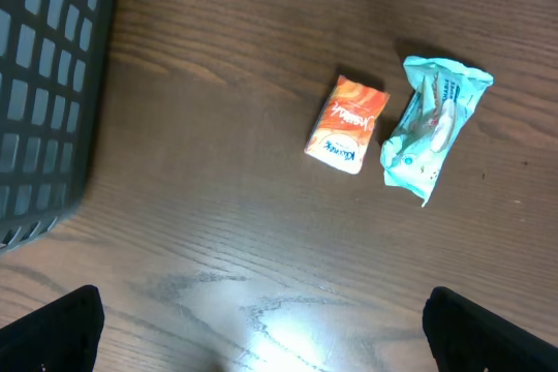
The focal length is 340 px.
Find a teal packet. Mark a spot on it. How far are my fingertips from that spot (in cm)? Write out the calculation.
Where the fingertips would meet: pixel (258, 305), depth ≈ 9.5 cm
Teal packet: pixel (451, 84), depth ≈ 26.9 cm
Forward = object depth - fingertip depth = 26.9 - 9.5 = 17.4 cm
Right of the fingertips ≈ 15.4 cm
Down from the fingertips ≈ -11.6 cm
Distance = sqrt(forward^2 + right^2 + down^2) = sqrt(17.4^2 + 15.4^2 + (-11.6)^2) = 26.0 cm
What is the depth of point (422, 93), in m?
0.286
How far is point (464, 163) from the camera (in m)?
0.309
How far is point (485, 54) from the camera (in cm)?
30.5
